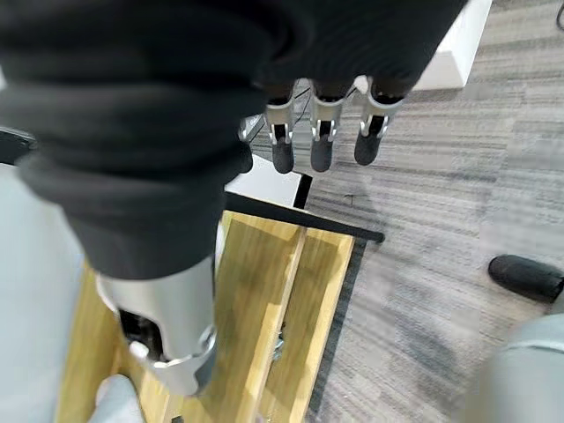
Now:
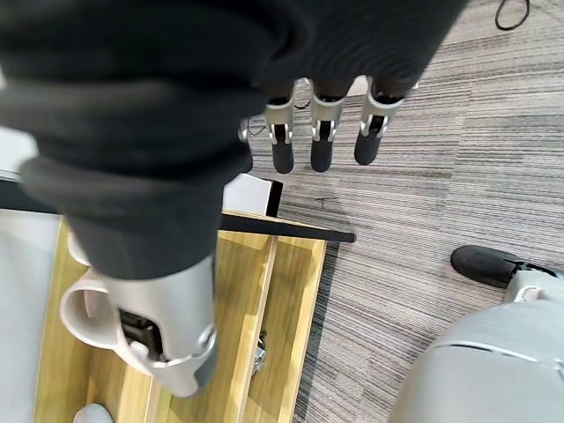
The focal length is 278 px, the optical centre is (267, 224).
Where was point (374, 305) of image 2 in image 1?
[399, 307]
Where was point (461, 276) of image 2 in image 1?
[498, 286]
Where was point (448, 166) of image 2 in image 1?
[493, 170]
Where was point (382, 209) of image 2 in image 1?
[415, 210]
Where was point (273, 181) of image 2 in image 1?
[303, 175]
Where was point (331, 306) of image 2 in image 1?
[353, 304]
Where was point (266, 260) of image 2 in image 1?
[293, 251]
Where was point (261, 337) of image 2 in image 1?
[282, 327]
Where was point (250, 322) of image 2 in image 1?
[273, 311]
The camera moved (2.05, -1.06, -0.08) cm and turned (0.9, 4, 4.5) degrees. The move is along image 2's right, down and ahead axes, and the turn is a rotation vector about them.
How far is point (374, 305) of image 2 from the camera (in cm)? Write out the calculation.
Same point in image 1: (399, 307)
Lens distortion: small
With the camera's turn undone = (399, 307) rotated by (-0.9, -4, -4.5) degrees = (383, 300)
Parallax in x = 383 - 374 = 9 px, too small to triangulate
Depth by eye ~ 67.3 cm
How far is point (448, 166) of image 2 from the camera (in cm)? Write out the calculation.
Same point in image 1: (493, 170)
Lens distortion: small
With the camera's turn undone = (493, 170) rotated by (-0.9, -4, -4.5) degrees = (457, 161)
Parallax in x = 457 - 448 = 9 px, too small to triangulate
Depth by eye ~ 60.1 cm
